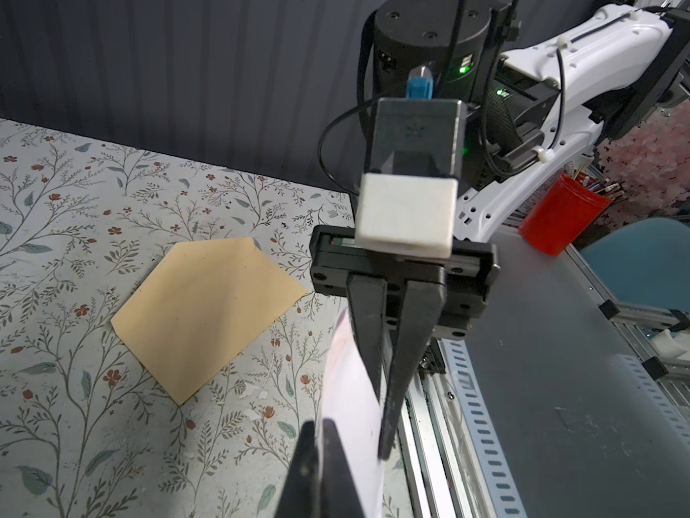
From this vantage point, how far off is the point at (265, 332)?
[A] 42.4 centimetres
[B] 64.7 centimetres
A
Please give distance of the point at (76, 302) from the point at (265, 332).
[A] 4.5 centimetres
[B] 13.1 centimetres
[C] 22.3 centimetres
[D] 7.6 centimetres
C
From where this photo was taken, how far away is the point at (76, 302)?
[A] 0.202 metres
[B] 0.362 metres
B
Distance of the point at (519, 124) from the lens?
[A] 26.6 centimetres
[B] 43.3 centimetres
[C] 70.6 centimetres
A
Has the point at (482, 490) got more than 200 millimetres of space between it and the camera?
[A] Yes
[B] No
A
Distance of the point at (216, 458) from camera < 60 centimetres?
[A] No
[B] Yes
B
